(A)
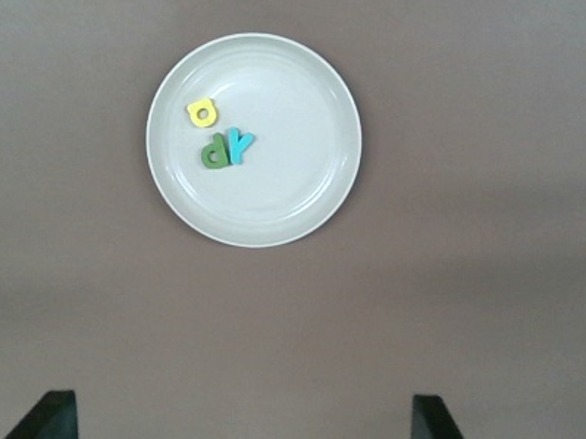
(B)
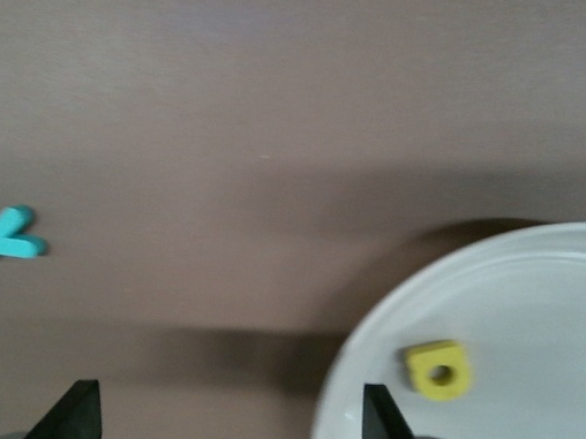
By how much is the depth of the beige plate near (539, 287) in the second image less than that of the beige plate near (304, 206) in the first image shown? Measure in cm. 36.5 centimetres
